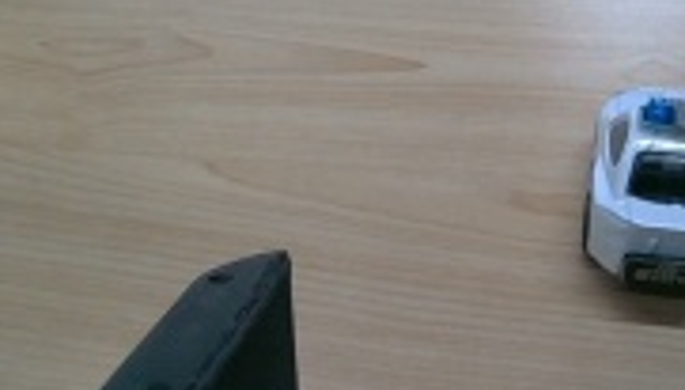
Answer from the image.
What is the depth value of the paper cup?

not in view

Point to a toy car, then give the depth in millimeters.

(675, 195), 187 mm

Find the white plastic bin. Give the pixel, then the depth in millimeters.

white plastic bin not found

